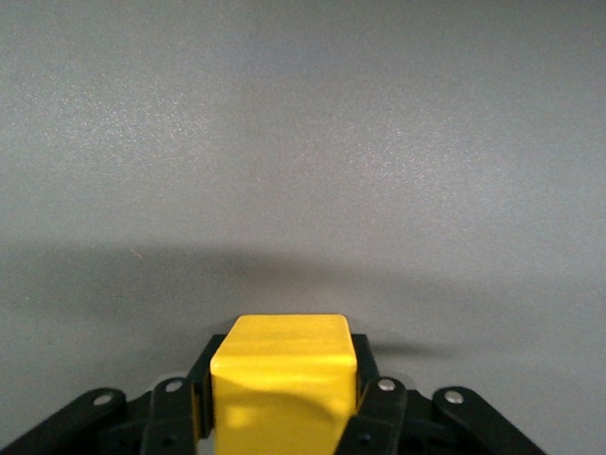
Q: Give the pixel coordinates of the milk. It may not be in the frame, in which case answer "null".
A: null
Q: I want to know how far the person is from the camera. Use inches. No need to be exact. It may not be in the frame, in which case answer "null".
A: null
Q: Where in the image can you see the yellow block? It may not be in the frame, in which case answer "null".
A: (282, 379)
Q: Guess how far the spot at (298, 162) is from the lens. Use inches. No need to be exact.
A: Around 7 inches
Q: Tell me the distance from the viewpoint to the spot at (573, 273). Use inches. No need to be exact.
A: Around 7 inches
